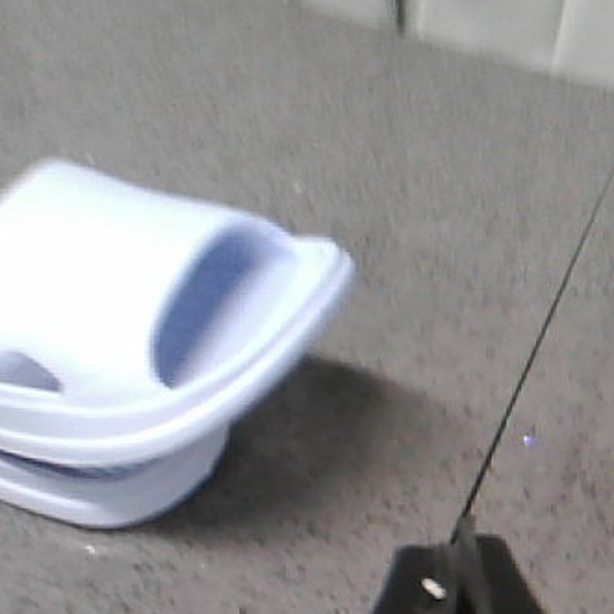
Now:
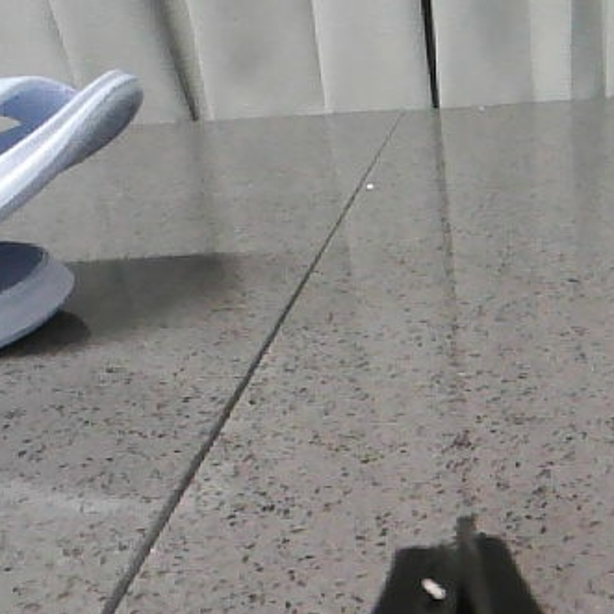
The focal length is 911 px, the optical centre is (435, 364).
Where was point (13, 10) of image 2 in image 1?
out of view
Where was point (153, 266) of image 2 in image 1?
[316, 380]
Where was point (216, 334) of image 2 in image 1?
[366, 573]
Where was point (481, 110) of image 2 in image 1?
out of view
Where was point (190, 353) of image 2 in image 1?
[333, 605]
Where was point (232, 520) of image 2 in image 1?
out of view
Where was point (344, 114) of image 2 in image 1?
[572, 77]
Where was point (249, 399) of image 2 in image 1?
out of view
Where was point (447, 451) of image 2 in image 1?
out of view
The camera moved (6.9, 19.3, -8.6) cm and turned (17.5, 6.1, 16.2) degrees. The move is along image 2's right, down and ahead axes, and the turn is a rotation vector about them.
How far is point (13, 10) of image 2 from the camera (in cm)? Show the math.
Match in image 1: out of view, so can't triangulate
Estimated depth ≈ 72.8 cm
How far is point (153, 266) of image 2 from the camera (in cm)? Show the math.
Match in image 1: (316, 380)
Lens distortion: small
With the camera's turn undone = (316, 380) rotated by (-17.5, -6.1, -16.2) degrees = (257, 719)
Parallax in y = 719 − 266 = 453 px
Pixels from centre = 719 − 364 = 355 px
Depth = (focal length × move down − pixels from centre × move ahead) / parallax = (911 × 19.3 − 355 × (-8.6)) / 453 = (17582.3 − (-3053)) / 453 = 20635.3 / 453 = 45.6 cm
